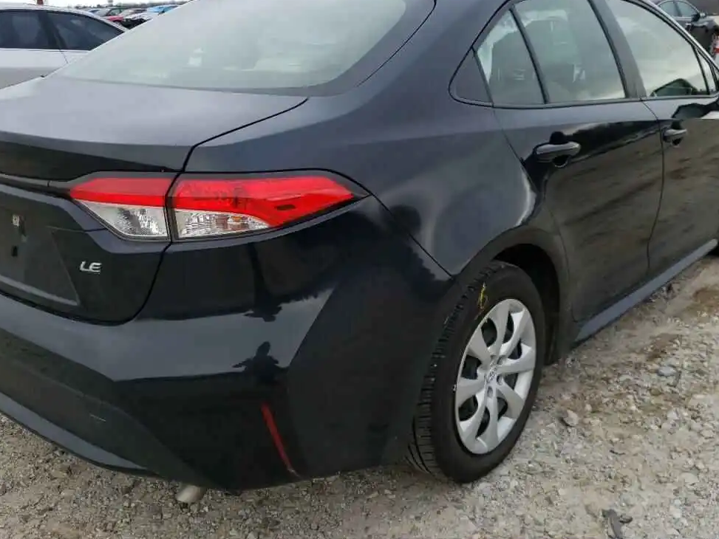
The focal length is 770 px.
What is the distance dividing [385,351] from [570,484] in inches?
38.2

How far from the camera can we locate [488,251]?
2.18 metres

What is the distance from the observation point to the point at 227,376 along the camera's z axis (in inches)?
68.8

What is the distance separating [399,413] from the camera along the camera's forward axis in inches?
81.2

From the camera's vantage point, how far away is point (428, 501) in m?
2.45

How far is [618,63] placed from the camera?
3.03m

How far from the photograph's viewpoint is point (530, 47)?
2.62m

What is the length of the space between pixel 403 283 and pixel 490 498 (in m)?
0.91

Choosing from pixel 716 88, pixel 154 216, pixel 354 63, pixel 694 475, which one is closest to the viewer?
pixel 154 216

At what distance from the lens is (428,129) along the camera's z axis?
2.08 m

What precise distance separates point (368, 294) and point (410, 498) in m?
0.90

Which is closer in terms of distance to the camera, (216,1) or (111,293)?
(111,293)

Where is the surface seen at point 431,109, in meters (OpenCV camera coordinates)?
(0.20, -0.44, 2.12)

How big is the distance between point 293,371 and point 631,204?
1770mm

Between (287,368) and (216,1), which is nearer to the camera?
(287,368)

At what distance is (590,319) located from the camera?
2.94m

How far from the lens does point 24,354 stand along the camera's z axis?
1.96 metres

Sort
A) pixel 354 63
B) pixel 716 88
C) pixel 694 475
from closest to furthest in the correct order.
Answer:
1. pixel 354 63
2. pixel 694 475
3. pixel 716 88

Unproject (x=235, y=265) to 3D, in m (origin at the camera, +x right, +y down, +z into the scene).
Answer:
(-0.28, -0.01, 1.72)

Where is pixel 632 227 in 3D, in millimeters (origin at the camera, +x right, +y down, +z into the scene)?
(1067, -164, 3035)

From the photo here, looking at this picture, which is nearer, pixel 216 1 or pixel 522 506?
pixel 522 506

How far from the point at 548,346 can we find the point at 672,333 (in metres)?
1.09

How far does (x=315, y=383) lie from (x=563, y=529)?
101 cm
